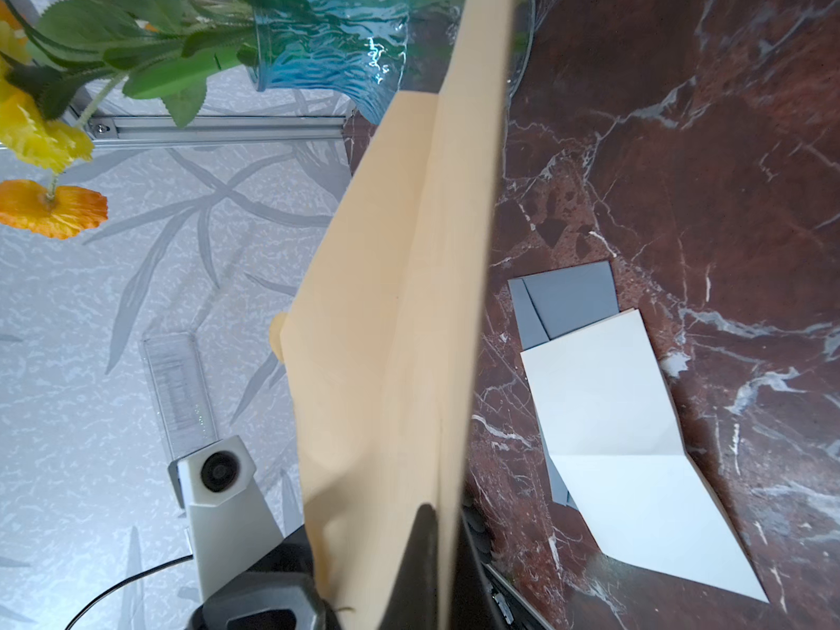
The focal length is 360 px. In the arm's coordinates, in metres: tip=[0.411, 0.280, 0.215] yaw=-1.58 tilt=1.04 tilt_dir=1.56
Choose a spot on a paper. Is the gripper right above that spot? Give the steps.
Paper: pixel (650, 507)
Spot straight below the gripper: (778, 325)
Error right in the image ≈ -0.024 m
Error up in the image ≈ -0.157 m
Image right, in the arm's axes = (cos(yaw), sin(yaw)) = (cos(-1.58), sin(-1.58)) = (-0.009, -1.000)
Image up, in the arm's axes = (-sin(yaw), cos(yaw)) = (1.000, -0.009)
Move = error right * image right + error up * image up = -0.024 * (-0.009, -1.000) + (-0.157) * (1.000, -0.009) = (-0.157, 0.025) m
New position = tip + move = (0.411, 0.280) + (-0.157, 0.025) = (0.254, 0.305) m
Length of the move = sqrt((-0.157)^2 + 0.025^2) = 0.159 m
Lined up (within 0.02 m)? 0.159 >= 0.02, so no
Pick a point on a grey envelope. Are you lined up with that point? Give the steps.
Grey envelope: pixel (565, 298)
Spot straight below the gripper: (778, 325)
Error right in the image ≈ -0.133 m
Error up in the image ≈ -0.036 m, after correcting for the viewing angle (in raw pixels, the point is above the landing spot)
Image right, in the arm's axes = (cos(yaw), sin(yaw)) = (cos(-1.58), sin(-1.58)) = (-0.009, -1.000)
Image up, in the arm's axes = (-sin(yaw), cos(yaw)) = (1.000, -0.009)
Move = error right * image right + error up * image up = -0.133 * (-0.009, -1.000) + (-0.036) * (1.000, -0.009) = (-0.035, 0.133) m
New position = tip + move = (0.411, 0.280) + (-0.035, 0.133) = (0.376, 0.413) m
Length of the move = sqrt((-0.035)^2 + 0.133^2) = 0.138 m
Lined up (within 0.02 m)? 0.138 >= 0.02, so no
